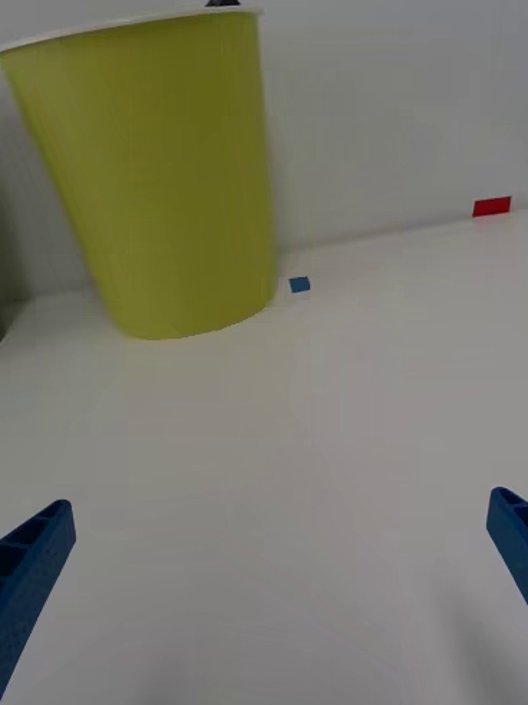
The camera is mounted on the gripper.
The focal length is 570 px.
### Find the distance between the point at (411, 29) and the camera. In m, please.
From the viewpoint of this photo, the point at (411, 29) is 0.534 m away.

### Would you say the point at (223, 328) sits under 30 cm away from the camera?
nope

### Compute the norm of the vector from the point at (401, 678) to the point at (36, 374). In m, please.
The direct distance between the point at (401, 678) and the point at (36, 374) works out to 0.361 m.

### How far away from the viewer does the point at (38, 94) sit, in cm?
The camera sees the point at (38, 94) at a depth of 38.7 cm.

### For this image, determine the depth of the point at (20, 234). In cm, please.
From the viewpoint of this photo, the point at (20, 234) is 59.4 cm away.

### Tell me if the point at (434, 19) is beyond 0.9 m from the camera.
nope

